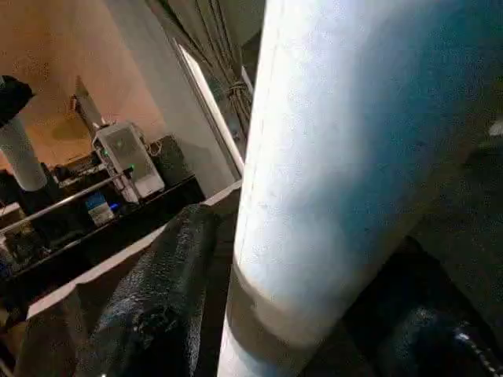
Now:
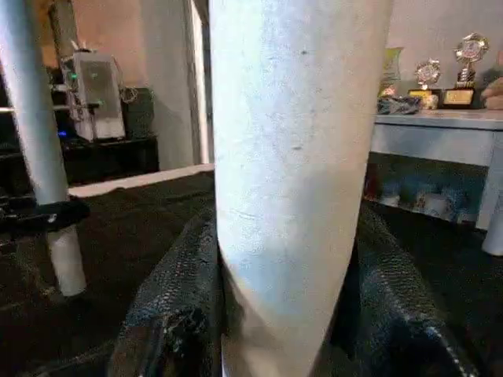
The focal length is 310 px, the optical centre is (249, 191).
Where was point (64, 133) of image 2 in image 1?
[116, 204]
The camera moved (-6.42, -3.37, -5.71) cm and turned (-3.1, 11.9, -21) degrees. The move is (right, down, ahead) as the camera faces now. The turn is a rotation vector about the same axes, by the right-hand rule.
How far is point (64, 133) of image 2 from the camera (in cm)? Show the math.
Match in image 1: (116, 204)
Lens distortion: small
Corrected for the turn = (116, 204) rotated by (3.1, -11.9, 21) degrees = (40, 121)
Shift in x = 40 - 64 = -24 px
Pixels from centre = 40 - 249 = -209 px
Depth = (focal length · move right - pixels from centre · move ahead) / shift = (310 · (-6.42) - (-209) · (-5.71)) / (-24) = (-1990.2 - 1193.39) / (-24) = -3183.59 / (-24) = 132.6 cm
